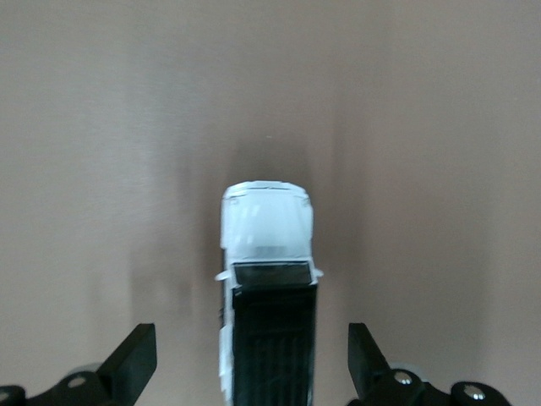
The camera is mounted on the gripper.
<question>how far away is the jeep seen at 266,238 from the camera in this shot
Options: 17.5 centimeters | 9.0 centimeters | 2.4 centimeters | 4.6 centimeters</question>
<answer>17.5 centimeters</answer>
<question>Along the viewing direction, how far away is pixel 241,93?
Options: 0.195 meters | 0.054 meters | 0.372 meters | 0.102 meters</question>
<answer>0.195 meters</answer>
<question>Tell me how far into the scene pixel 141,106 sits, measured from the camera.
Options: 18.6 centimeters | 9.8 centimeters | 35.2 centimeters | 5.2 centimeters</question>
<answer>18.6 centimeters</answer>
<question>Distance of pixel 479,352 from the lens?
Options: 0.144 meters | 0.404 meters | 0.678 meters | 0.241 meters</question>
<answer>0.241 meters</answer>
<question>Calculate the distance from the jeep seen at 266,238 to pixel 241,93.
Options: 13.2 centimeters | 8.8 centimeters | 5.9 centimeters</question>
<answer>8.8 centimeters</answer>
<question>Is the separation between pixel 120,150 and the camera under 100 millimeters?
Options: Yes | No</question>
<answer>No</answer>
